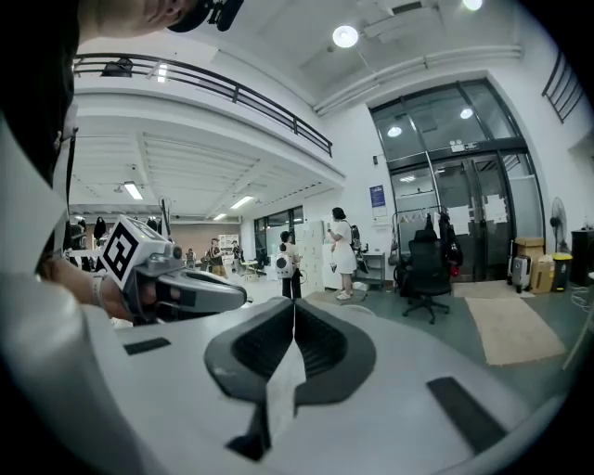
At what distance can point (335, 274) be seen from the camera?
9.598 ft

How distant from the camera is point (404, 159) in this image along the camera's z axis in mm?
2446

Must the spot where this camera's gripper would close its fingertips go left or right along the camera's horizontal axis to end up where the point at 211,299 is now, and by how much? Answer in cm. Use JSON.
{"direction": "left", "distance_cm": 8.9}

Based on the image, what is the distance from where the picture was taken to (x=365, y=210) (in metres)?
2.926

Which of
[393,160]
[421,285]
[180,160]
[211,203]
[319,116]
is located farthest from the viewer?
[211,203]

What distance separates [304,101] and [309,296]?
4944 mm

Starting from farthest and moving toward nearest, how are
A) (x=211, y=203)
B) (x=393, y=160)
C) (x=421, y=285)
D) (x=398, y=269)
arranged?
1. (x=211, y=203)
2. (x=393, y=160)
3. (x=398, y=269)
4. (x=421, y=285)

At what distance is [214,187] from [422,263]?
4.535m

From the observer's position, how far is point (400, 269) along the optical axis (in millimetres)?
2302

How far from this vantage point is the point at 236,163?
2.348m

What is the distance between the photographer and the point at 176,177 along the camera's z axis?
2322 millimetres

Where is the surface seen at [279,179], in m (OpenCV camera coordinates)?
(-0.408, -1.270, 3.279)

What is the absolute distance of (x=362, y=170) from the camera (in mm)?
2929

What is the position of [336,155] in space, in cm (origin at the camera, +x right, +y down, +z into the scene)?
(105.8, -202.1, 336.9)

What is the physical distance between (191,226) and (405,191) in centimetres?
689.3

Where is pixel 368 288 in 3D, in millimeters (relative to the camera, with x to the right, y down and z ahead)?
(1504, 1179, 2600)

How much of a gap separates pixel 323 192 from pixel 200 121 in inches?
124.67

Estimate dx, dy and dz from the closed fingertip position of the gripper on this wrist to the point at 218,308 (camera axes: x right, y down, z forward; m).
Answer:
(-0.081, 0.035, 0.028)

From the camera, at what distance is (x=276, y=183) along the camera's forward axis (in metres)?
3.454

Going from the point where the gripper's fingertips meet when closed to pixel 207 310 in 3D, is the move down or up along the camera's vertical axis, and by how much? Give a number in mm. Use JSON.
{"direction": "down", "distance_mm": 35}

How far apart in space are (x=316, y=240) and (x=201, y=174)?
297.4cm

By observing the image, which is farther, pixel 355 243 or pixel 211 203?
pixel 211 203

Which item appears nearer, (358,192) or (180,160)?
(180,160)

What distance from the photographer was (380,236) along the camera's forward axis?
2.690m

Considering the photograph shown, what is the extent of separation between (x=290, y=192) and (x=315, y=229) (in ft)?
5.218

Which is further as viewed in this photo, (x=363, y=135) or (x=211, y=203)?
(x=211, y=203)

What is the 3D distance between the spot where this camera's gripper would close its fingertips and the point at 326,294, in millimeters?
3056
